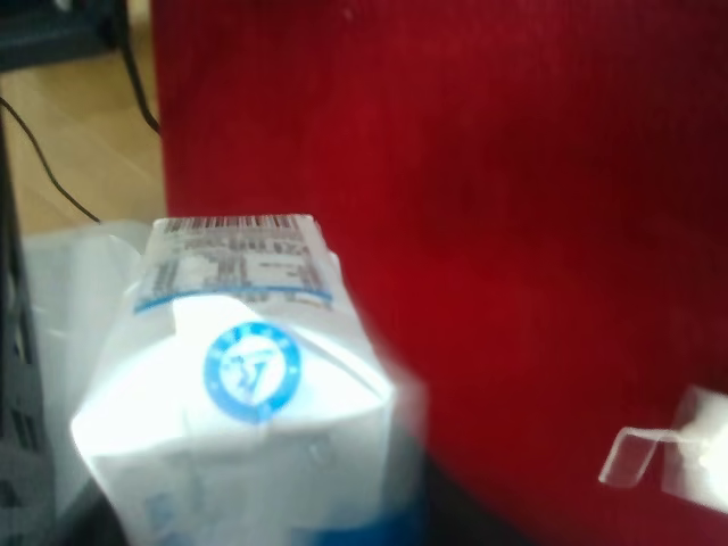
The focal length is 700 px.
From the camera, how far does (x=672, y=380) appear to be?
33.2cm

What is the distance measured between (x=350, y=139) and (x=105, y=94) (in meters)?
0.168

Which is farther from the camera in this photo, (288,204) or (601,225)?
(288,204)

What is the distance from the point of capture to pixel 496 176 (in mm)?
363

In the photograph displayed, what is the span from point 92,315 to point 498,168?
0.793ft

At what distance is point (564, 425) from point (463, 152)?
5.80 inches

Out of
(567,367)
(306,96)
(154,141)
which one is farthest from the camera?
(154,141)

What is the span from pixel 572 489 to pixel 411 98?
0.213m

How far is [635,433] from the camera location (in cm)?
33.2

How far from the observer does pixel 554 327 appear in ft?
1.146

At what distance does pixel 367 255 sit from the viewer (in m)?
0.374

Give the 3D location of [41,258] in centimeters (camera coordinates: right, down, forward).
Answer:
(-19.5, -1.7, 41.7)

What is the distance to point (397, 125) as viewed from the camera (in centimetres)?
37.2

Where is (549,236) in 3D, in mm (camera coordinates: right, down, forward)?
(91, -26, 356)

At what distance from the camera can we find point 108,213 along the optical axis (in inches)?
16.47

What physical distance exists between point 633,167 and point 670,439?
133mm

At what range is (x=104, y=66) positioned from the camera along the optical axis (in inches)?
17.30

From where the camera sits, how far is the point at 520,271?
0.357 meters

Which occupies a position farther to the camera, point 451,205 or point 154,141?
point 154,141

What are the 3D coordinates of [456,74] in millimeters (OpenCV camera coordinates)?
(44, -110, 363)

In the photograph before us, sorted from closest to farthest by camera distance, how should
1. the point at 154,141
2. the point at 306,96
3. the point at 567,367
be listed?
the point at 567,367
the point at 306,96
the point at 154,141

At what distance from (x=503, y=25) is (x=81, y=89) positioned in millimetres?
262
